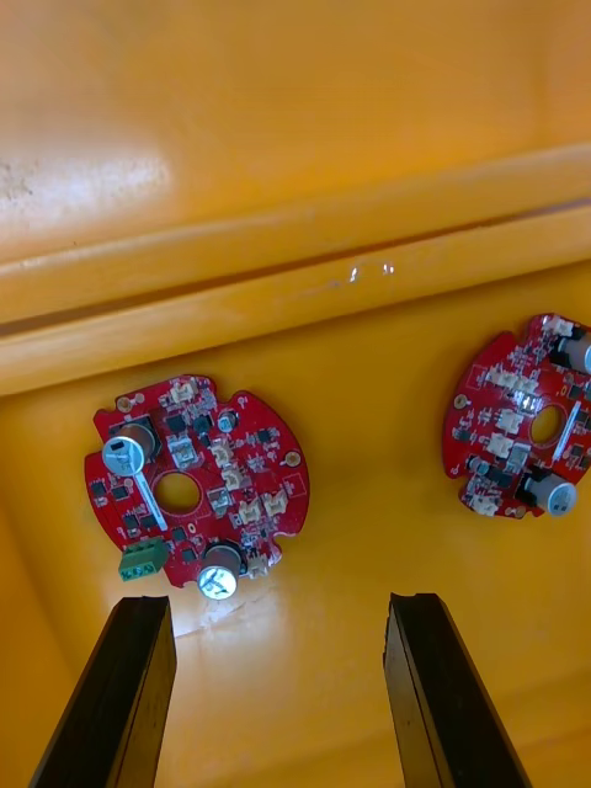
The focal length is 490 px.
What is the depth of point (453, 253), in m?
0.133
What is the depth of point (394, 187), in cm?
12.7
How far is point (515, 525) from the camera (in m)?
0.233
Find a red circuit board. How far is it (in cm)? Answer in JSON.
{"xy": [265, 458], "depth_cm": 19.4}
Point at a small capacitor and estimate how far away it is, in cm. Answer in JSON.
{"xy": [557, 496], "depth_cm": 20.4}
